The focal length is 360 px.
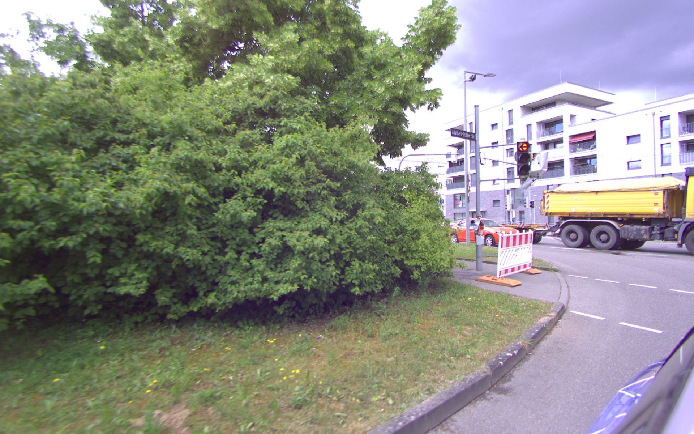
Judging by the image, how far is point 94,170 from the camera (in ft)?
14.3

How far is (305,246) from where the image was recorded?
4.51m

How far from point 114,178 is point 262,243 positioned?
1.80 m

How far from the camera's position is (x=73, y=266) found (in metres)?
4.22

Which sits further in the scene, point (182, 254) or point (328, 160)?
point (328, 160)

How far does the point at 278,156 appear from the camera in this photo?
4986mm

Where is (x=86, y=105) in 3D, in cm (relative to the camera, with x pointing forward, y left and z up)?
(440, 314, 126)

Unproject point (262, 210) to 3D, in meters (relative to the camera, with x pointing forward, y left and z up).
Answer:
(5.59, 1.24, 0.03)

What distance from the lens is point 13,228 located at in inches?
141

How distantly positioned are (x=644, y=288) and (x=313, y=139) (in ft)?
23.9

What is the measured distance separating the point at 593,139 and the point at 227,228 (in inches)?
2165

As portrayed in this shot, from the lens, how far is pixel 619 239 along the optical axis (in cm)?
1533

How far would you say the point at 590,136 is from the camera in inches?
1766

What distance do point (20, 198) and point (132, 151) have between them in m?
1.43

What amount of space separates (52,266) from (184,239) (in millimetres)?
1618

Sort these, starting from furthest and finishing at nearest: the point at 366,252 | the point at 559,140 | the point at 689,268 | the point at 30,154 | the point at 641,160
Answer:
1. the point at 559,140
2. the point at 641,160
3. the point at 689,268
4. the point at 366,252
5. the point at 30,154

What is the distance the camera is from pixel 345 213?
5470mm

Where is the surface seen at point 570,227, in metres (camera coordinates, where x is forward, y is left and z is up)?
(17.03, -10.81, -0.67)

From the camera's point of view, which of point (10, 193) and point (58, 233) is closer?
point (10, 193)

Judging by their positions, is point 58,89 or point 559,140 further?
point 559,140

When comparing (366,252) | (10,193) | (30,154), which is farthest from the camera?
(366,252)

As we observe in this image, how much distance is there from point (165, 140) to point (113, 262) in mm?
1668

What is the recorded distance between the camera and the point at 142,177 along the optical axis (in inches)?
157
